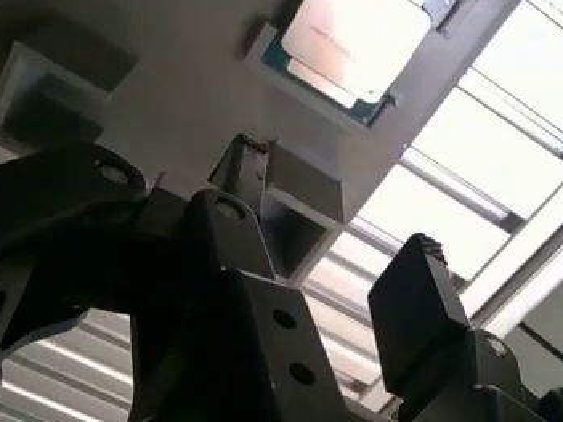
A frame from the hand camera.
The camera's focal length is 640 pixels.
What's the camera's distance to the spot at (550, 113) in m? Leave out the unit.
0.256
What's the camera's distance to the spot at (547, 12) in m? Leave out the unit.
0.238
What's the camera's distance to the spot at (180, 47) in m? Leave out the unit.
0.242
